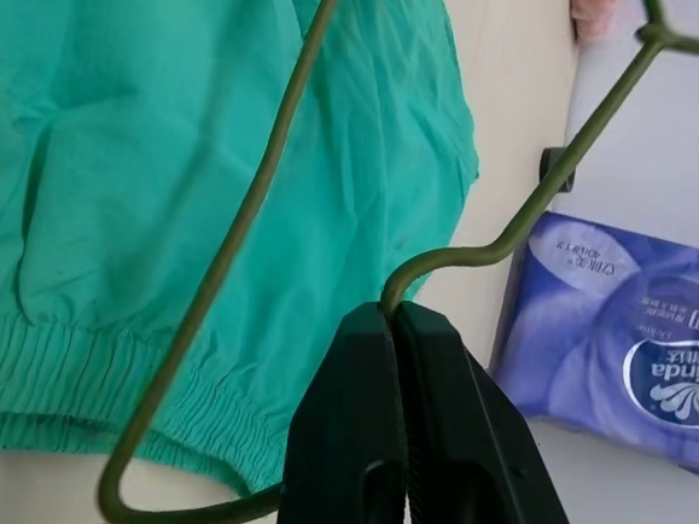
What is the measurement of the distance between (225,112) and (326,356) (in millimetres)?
106

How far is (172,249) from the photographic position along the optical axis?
143mm

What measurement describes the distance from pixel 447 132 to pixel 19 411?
0.32 m

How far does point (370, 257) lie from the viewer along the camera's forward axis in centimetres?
27.1

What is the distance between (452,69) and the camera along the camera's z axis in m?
0.36

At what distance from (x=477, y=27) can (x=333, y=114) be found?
0.777 ft

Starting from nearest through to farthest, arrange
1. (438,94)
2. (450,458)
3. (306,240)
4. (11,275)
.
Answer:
(450,458), (11,275), (306,240), (438,94)

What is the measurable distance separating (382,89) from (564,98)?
0.59 m

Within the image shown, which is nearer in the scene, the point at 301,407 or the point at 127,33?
the point at 301,407

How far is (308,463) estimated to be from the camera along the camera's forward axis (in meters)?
0.06

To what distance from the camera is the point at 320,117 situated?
0.750 feet

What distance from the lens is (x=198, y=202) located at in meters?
0.15

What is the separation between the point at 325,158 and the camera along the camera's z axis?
0.772 ft

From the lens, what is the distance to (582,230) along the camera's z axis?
0.58 m

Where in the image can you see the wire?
(526, 210)

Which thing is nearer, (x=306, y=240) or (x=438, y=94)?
(x=306, y=240)

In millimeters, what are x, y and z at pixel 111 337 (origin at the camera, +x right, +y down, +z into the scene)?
(-71, 22, 139)

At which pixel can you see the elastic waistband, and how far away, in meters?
(79, 370), 0.134 meters

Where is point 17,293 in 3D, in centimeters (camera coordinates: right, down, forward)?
(-8.4, 0.8, 11.8)
